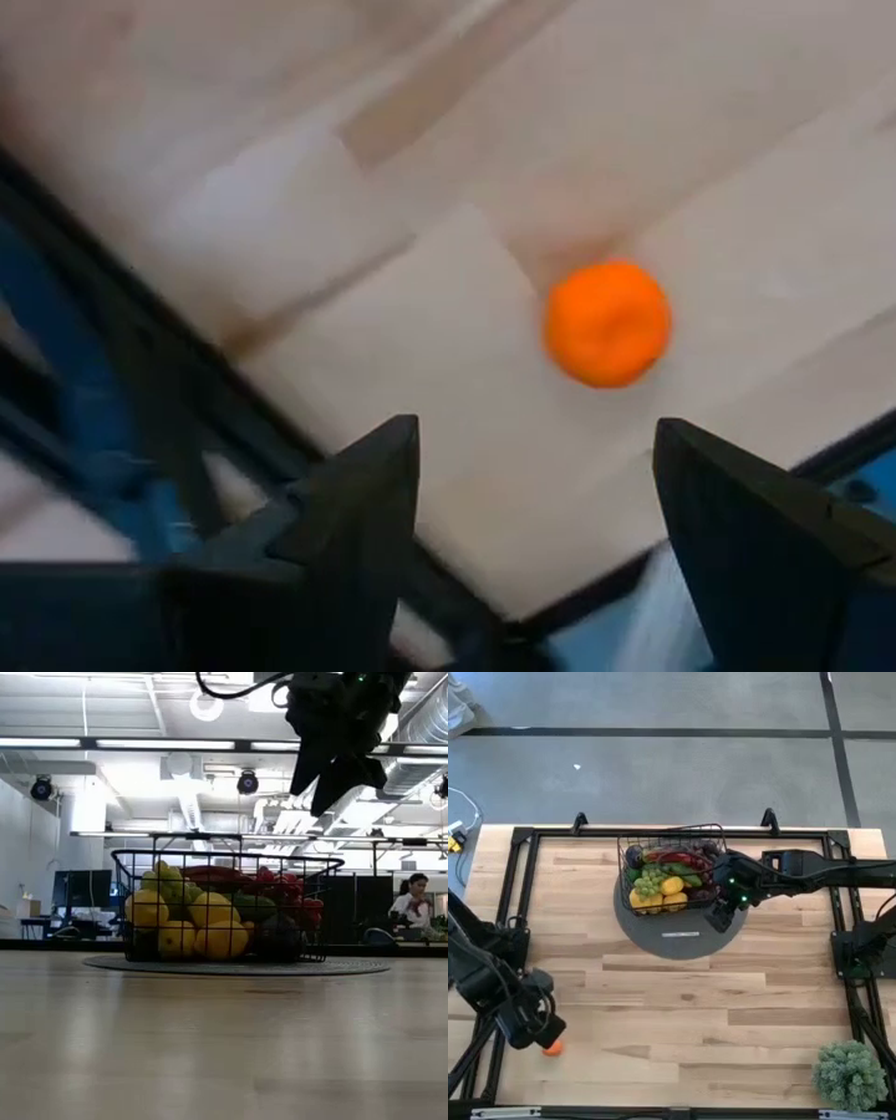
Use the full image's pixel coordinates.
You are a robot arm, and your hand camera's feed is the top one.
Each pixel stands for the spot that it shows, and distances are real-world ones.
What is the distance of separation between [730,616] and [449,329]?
0.160m

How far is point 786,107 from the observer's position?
194 mm

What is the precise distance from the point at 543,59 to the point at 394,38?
0.151 ft

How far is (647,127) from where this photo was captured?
19.6 cm

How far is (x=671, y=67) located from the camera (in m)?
0.188

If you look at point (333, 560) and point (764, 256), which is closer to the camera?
point (333, 560)

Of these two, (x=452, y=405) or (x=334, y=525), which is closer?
(x=334, y=525)

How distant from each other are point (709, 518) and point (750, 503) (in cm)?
1.1

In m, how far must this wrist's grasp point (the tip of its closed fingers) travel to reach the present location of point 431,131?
0.124

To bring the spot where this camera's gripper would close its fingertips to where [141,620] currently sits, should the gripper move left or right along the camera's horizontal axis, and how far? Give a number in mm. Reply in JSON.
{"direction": "left", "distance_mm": 36}

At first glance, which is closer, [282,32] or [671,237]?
[282,32]

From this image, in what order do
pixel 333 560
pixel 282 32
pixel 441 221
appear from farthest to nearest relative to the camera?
pixel 441 221
pixel 282 32
pixel 333 560

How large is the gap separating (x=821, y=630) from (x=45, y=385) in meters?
0.247

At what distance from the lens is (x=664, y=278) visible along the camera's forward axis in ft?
0.727

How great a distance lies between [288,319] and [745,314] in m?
0.175

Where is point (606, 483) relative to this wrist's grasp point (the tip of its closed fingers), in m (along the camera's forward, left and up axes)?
(0.158, -0.053, -0.046)

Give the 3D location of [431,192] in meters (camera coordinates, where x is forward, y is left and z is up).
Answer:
(0.204, 0.005, 0.048)

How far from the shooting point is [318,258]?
21.4 cm

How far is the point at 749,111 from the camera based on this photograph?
19.4 centimetres

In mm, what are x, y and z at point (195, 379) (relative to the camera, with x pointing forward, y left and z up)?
(217, 87, -15)

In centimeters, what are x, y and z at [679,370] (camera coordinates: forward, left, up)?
(24.1, -9.5, -1.4)

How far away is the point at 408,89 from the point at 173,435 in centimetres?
12.8

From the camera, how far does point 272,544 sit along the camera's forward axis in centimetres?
6.3

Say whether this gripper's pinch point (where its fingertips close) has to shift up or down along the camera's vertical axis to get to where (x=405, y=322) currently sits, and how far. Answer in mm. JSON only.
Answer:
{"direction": "up", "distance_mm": 25}

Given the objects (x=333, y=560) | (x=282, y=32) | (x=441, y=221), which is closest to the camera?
(x=333, y=560)

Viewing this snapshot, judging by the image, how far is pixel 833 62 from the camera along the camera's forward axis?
18.8 cm

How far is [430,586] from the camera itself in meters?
0.276
